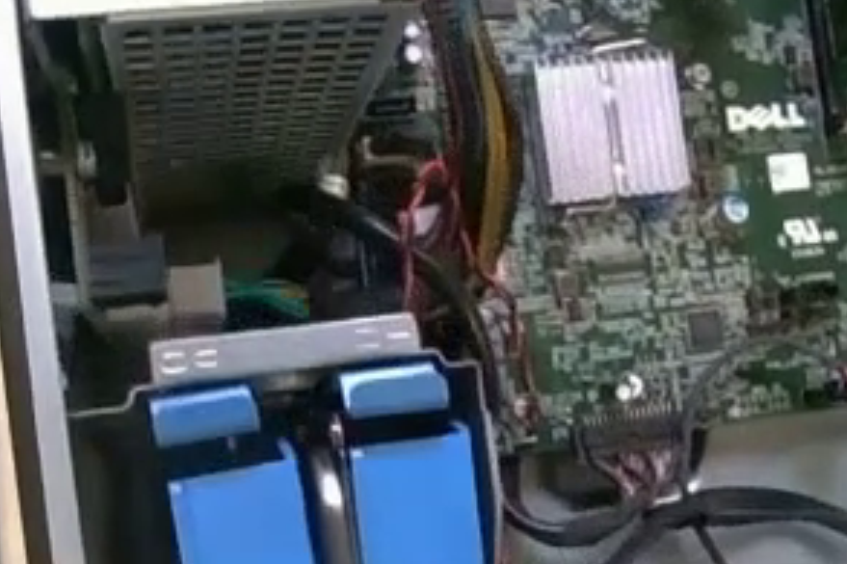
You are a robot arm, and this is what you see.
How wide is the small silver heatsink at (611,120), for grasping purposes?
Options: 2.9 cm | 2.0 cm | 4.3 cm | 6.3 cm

4.3 cm

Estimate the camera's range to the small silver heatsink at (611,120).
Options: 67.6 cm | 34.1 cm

34.1 cm

